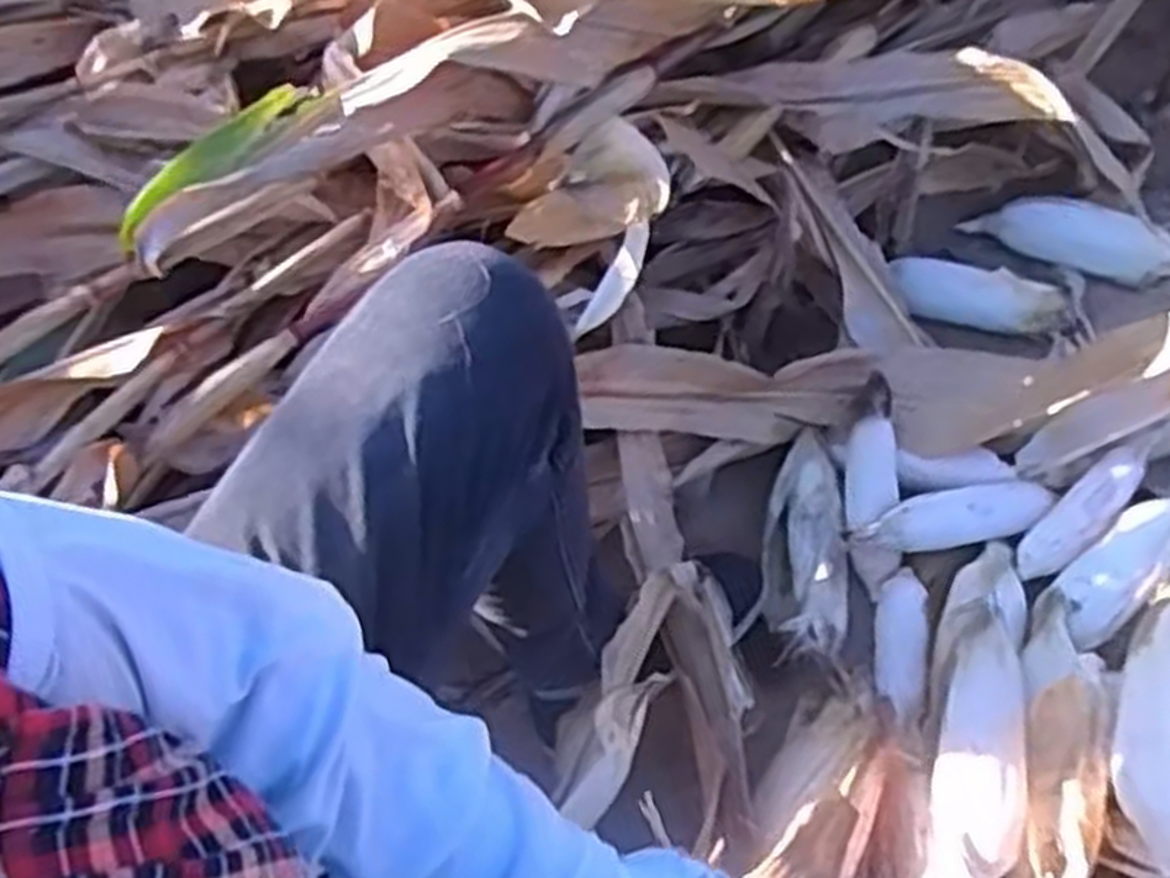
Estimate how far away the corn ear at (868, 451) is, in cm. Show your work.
Edges: (872, 373), (872, 525)
Physical size ≈ 14.2 cm
Apparent size = 525 - 373 = 152 px
Focal length ≈ 1110 px
Depth = focal length × physical size / apparent size = 1110 × 14.2 / 152 = 103.7 cm
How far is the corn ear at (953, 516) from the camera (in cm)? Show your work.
Edges: (851, 539), (1053, 503)
Physical size ≈ 18.5 cm
Apparent size = √((1053 - 851)² + (539 - 503)²) = 205 px
Depth = focal length × physical size / apparent size = 1110 × 18.5 / 205 = 100.2 cm
